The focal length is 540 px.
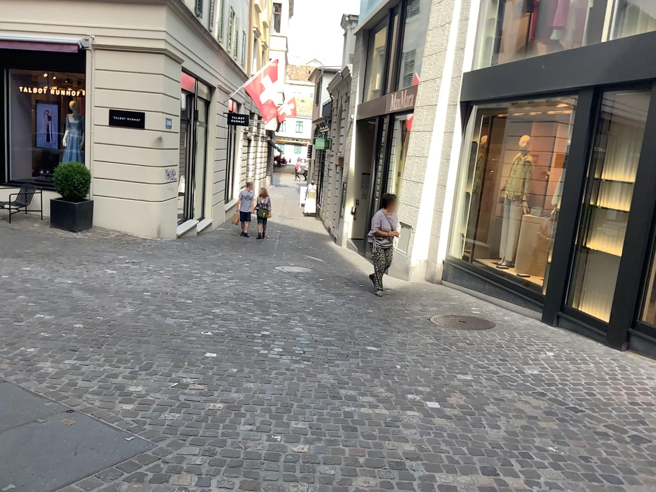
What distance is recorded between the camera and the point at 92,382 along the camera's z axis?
3594 millimetres

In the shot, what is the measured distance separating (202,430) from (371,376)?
5.13 ft

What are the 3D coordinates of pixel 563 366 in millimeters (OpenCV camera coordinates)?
(2137, 1065, 4816)

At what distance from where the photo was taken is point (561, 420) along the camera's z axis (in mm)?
3537

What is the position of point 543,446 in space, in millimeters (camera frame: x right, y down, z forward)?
(1268, 1148, 3125)

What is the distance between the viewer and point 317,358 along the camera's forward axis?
4.52m

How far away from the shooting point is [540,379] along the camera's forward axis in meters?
4.38

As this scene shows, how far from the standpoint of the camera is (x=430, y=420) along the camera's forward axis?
134 inches

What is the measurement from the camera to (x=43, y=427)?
9.41 feet

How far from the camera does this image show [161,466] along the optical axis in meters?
2.57

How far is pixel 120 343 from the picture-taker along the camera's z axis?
4449 millimetres

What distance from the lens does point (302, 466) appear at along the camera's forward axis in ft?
8.75

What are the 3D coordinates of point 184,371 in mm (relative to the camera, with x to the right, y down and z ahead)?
(-1000, 907, 3932)

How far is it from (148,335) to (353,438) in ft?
7.86
